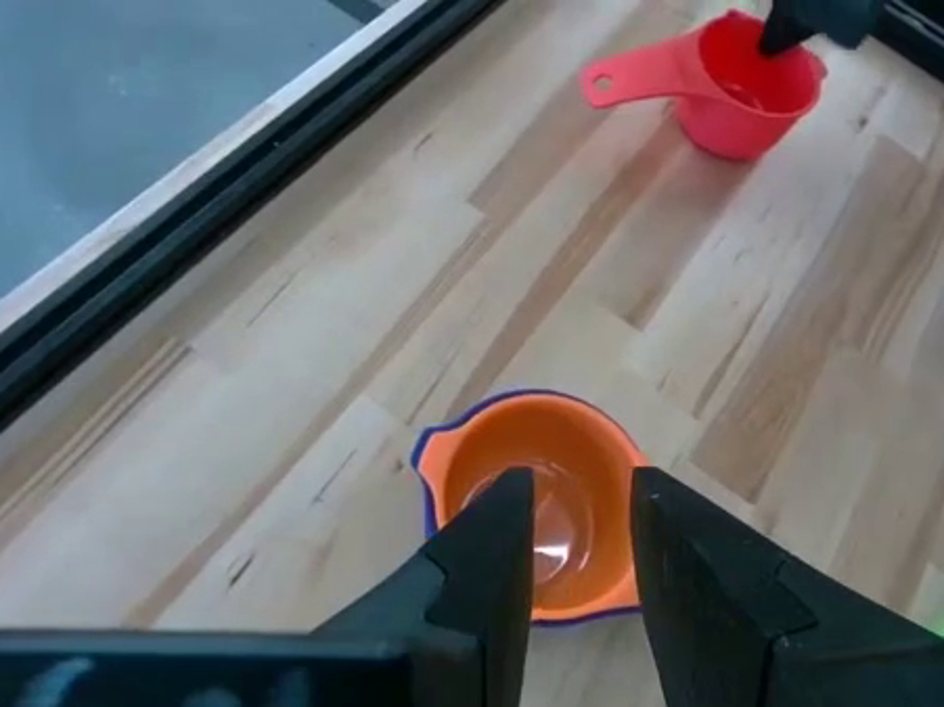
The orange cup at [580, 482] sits 15.8 centimetres from the gripper's fingertips.
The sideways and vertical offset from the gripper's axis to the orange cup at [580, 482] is 0.9 centimetres right and 7.2 centimetres down.
